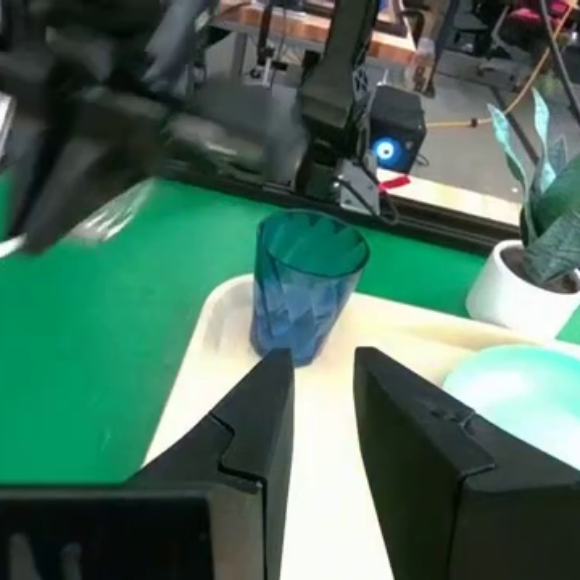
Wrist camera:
### What is the current distance between the fingertips and the tray at (x=429, y=339)?
0.437 meters

